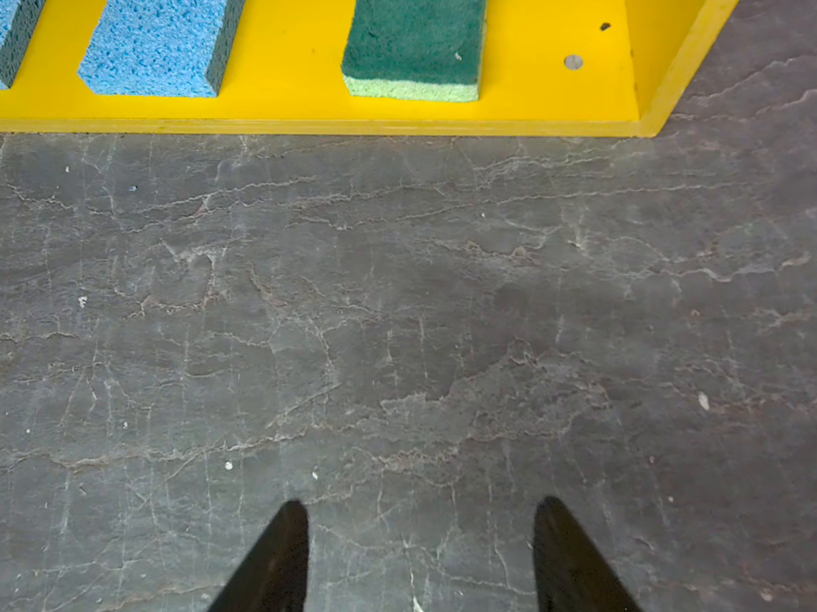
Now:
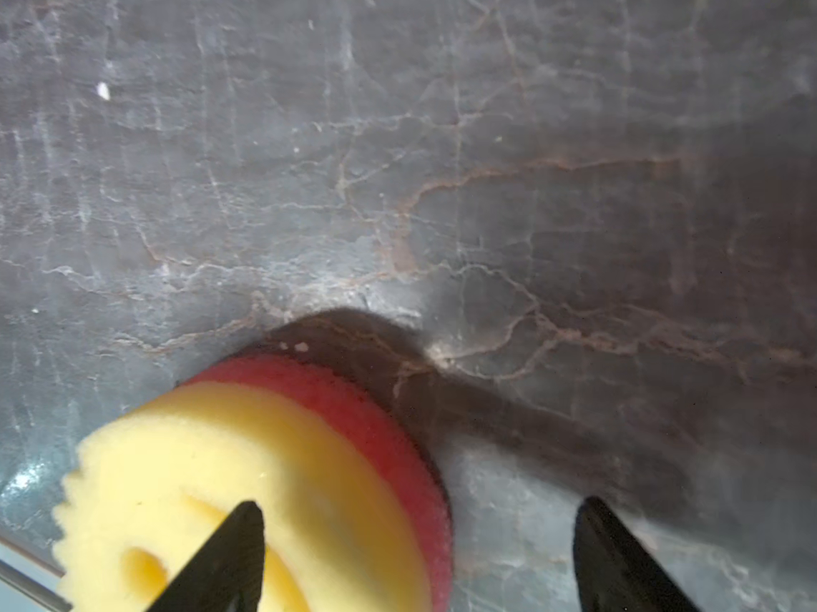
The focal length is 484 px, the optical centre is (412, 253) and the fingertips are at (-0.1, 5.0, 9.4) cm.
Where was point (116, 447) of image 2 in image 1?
out of view
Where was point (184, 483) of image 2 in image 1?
out of view
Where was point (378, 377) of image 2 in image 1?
out of view
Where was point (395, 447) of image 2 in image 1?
out of view
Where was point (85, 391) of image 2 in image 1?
out of view
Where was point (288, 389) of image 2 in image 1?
out of view
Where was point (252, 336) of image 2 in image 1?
out of view
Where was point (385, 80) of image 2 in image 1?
[84, 540]
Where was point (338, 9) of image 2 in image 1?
[64, 497]
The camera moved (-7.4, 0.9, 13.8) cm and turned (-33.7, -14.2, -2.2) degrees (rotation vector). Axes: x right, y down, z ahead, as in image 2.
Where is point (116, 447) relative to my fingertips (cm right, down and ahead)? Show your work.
Same point in image 1: out of view, so can't triangulate
Estimated depth: about 11.4 cm
Right of the camera: about -7.0 cm
Down from the camera: about 4.3 cm
From the fingertips = (right, down, depth) - fingertips = (-7.0, 4.3, 11.4) - (-0.1, 5.0, 9.4) = (-6.9, -0.7, 2.0) cm
Between the fingers? no
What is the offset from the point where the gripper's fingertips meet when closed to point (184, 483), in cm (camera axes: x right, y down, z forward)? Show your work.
Same point in image 1: out of view, so can't triangulate
Estimated depth: about 10.9 cm
Right of the camera: about -5.2 cm
Down from the camera: about 4.9 cm
From the fingertips = (right, down, depth) - fingertips = (-5.2, 4.9, 10.9) - (-0.1, 5.0, 9.4) = (-5.1, -0.1, 1.5) cm
Between the fingers? no
